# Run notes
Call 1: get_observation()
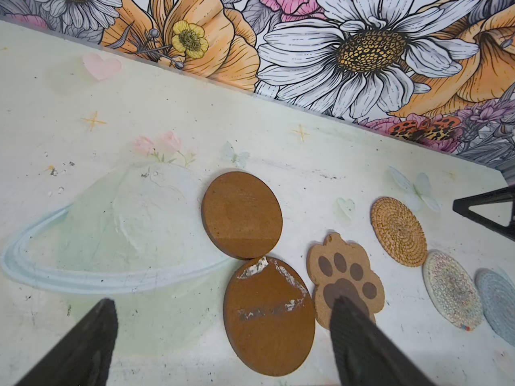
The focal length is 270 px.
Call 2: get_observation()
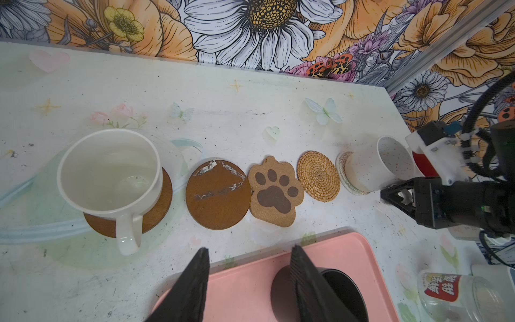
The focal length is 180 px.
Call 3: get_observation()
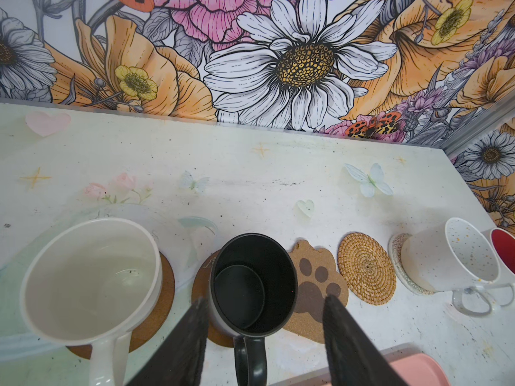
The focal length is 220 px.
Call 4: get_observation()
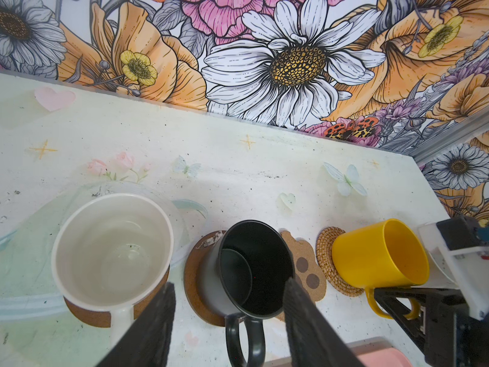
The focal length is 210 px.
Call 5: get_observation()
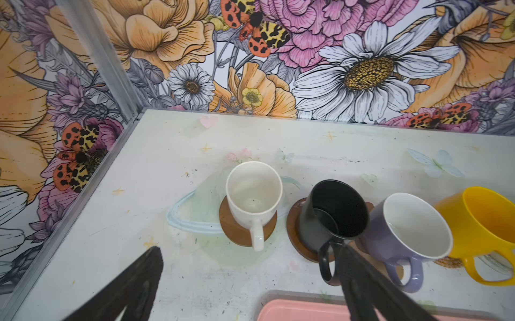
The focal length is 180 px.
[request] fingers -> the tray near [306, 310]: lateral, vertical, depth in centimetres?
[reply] Approximately 8.4 cm to the right, 22.3 cm down and 7.9 cm forward.
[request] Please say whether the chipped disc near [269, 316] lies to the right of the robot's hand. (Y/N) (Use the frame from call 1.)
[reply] Y.
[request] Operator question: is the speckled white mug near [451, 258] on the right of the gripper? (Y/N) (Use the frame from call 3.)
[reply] Y.
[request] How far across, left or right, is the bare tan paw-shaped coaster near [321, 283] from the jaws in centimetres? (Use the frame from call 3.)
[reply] Looks like 8.1 cm to the right.
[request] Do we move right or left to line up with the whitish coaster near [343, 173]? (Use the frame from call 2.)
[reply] Right!
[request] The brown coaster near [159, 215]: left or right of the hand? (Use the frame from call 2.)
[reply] For the brown coaster near [159, 215], it's left.
